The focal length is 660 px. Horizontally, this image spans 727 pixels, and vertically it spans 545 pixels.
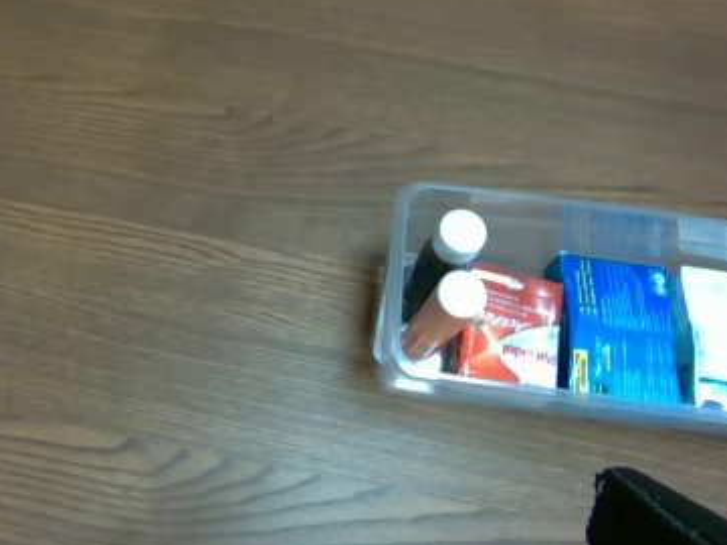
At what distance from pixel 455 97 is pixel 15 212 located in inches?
15.17

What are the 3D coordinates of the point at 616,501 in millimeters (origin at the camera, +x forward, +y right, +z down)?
(95, 34, 31)

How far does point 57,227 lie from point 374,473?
0.305m

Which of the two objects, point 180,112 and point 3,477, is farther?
point 180,112

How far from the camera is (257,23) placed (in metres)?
0.588

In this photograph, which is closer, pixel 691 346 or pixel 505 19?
pixel 691 346

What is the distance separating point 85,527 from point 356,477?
0.187 m

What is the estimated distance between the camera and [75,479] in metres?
0.430

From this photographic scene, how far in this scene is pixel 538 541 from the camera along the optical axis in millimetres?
473

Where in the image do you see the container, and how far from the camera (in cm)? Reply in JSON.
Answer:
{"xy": [396, 350], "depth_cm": 39.5}

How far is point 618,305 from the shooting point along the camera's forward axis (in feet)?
1.655

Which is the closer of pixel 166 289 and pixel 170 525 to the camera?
pixel 170 525

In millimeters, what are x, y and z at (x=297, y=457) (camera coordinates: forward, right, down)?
(463, -48, 130)

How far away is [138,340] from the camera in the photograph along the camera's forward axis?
0.471m

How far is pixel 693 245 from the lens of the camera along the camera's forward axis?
19.27 inches

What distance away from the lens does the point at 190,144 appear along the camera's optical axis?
0.534 metres

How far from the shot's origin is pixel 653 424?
1.691 ft

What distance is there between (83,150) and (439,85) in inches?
12.35
